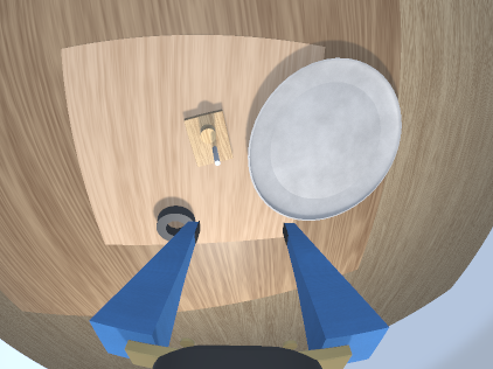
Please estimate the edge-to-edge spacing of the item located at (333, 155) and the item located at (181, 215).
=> 10.5cm
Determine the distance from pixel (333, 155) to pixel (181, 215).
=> 24.9cm
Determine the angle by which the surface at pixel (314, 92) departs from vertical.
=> 89 degrees
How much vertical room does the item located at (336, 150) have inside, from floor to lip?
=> 1.6cm
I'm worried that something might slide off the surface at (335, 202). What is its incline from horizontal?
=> 19 degrees
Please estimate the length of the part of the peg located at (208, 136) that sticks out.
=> 1.7cm
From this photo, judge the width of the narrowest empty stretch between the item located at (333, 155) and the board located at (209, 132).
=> 2.1cm
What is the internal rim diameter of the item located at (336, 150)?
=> 26.1cm
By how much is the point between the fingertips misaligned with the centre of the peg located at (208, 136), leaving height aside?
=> 2.5cm
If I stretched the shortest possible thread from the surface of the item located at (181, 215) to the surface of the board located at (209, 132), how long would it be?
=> 7.7cm
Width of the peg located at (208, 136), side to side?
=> 1.9cm
